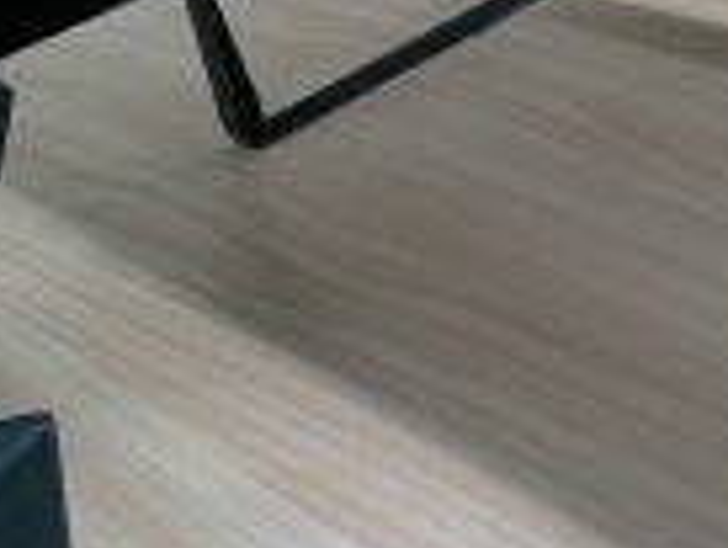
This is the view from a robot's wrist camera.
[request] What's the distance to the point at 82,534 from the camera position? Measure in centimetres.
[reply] ~24.6 cm.
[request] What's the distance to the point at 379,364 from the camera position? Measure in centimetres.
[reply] ~27.6 cm.
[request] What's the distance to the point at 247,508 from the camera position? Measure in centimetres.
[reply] ~24.3 cm.
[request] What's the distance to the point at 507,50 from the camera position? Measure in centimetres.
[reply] ~41.7 cm.
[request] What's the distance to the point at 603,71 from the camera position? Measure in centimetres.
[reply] ~38.7 cm.
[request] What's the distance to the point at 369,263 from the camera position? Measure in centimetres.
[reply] ~31.5 cm.
